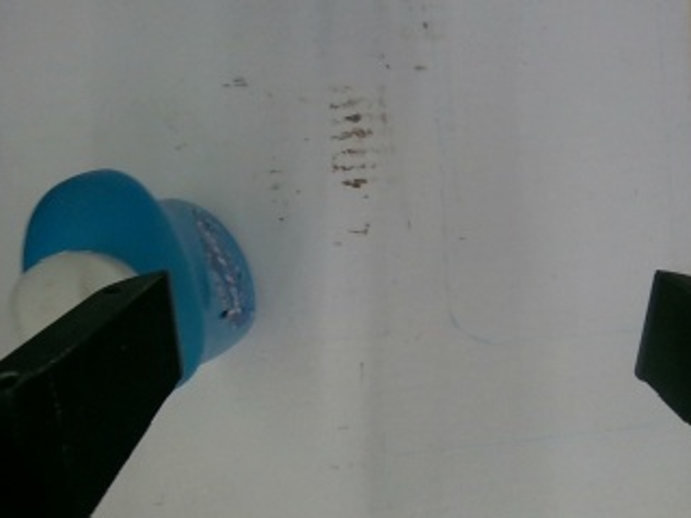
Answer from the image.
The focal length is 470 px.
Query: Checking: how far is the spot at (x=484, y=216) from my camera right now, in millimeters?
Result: Maybe 332 millimeters.
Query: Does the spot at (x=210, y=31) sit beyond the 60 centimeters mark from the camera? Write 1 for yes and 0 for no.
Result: 0
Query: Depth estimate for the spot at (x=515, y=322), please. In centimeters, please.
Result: Its depth is about 33.2 centimeters.
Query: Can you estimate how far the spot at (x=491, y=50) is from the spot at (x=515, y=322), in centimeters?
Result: 19.8 centimeters or so.
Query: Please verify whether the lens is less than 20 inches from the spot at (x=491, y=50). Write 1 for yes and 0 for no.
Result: 1
